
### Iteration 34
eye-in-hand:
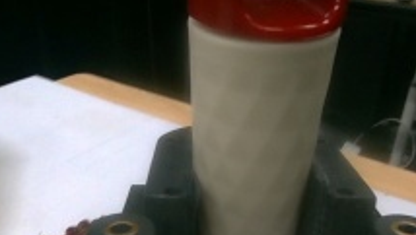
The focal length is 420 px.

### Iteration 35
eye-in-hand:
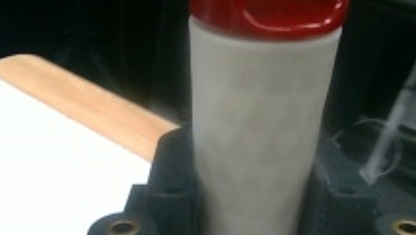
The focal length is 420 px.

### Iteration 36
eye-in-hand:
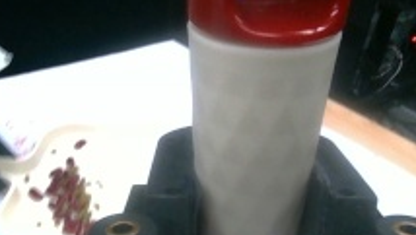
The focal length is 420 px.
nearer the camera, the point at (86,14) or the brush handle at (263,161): The brush handle at (263,161)
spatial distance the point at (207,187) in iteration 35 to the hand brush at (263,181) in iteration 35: 1.2 cm
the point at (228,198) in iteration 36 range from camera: 8.1 cm
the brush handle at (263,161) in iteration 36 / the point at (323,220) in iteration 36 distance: 1.6 cm
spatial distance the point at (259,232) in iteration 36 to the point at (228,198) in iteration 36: 1.0 cm
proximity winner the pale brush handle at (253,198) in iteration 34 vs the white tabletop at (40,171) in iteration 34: The pale brush handle
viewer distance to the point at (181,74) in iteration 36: 61.4 cm
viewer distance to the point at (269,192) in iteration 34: 7.9 cm
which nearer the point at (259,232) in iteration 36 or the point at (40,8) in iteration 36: The point at (259,232) in iteration 36
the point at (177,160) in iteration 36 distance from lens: 8.9 cm
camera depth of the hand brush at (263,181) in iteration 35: 7.8 cm
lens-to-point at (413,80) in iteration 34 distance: 155.7 cm
